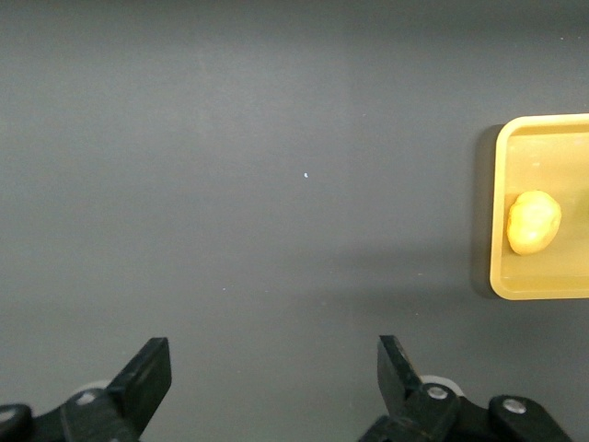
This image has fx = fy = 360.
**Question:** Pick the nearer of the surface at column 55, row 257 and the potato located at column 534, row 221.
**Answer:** the potato located at column 534, row 221

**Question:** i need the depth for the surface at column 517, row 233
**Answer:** ~496 mm

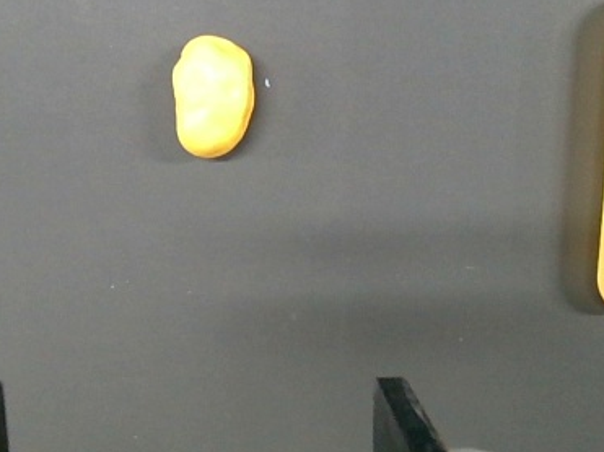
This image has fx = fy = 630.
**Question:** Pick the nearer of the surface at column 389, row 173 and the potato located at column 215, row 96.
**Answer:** the potato located at column 215, row 96

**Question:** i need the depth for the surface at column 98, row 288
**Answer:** ~538 mm

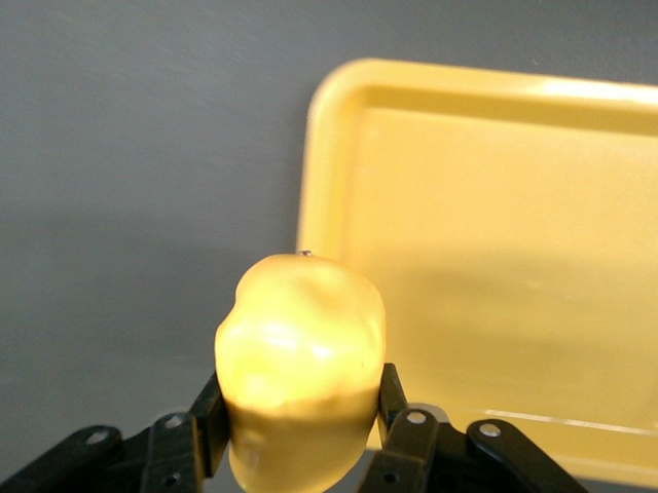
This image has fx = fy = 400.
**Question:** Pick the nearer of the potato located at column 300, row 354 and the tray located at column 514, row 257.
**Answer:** the potato

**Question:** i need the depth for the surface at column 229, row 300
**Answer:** ~303 mm

